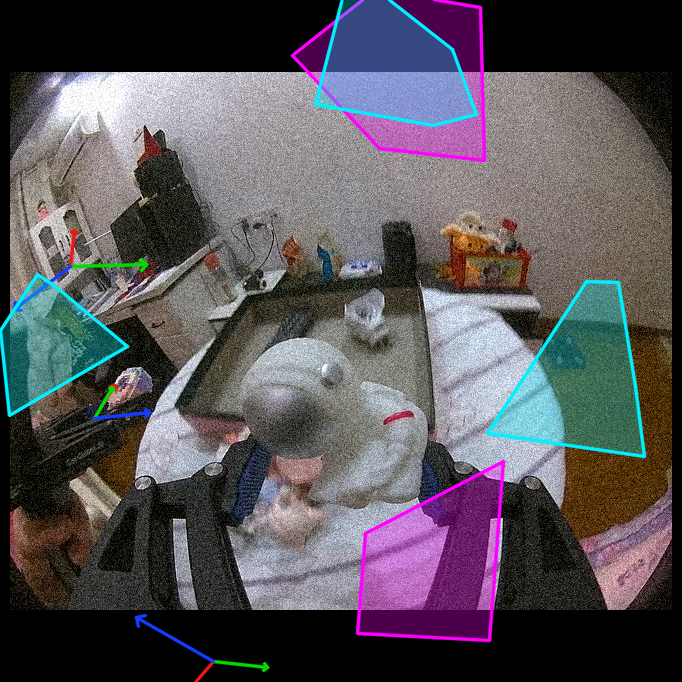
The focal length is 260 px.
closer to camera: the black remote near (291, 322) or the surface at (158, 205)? the black remote near (291, 322)
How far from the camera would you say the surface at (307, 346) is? about 3.4 inches
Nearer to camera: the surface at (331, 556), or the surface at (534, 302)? the surface at (331, 556)
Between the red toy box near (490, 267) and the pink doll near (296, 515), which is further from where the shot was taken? the red toy box
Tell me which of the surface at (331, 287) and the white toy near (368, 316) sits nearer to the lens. the white toy near (368, 316)
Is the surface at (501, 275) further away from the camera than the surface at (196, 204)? no
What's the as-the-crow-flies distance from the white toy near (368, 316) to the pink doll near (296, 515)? about 9.3 inches
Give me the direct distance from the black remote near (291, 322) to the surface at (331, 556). about 12.2 inches
